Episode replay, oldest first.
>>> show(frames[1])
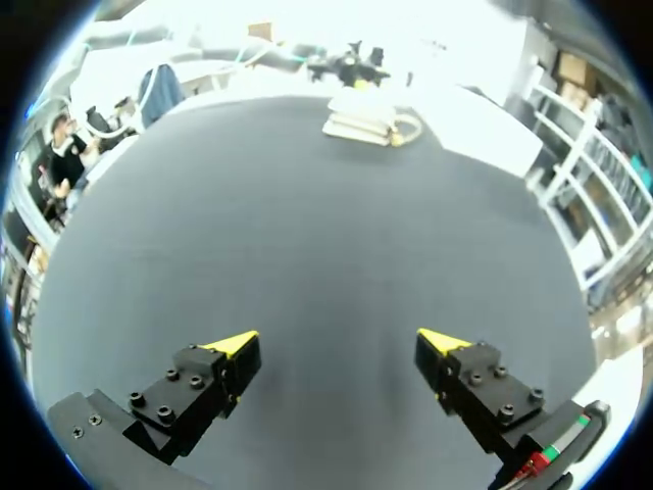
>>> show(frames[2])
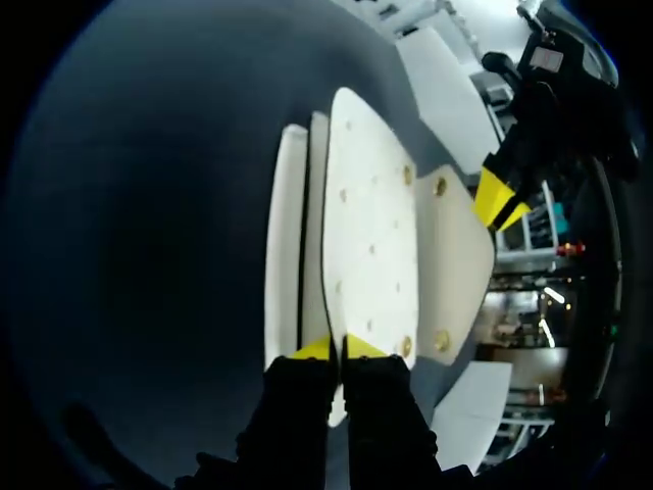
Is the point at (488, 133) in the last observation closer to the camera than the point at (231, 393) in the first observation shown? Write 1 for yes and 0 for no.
0

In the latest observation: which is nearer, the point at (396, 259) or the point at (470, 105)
the point at (396, 259)

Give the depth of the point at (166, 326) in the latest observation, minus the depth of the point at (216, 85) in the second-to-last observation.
-126.5 centimeters

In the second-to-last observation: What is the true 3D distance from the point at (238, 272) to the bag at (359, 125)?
approx. 35.4 centimeters

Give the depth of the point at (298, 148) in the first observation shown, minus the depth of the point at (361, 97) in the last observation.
12.5 centimeters

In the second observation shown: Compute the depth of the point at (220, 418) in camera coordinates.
approx. 9.6 centimeters

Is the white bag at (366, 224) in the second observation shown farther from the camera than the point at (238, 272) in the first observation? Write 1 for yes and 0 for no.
0

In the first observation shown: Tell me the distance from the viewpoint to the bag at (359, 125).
approx. 37.6 centimeters

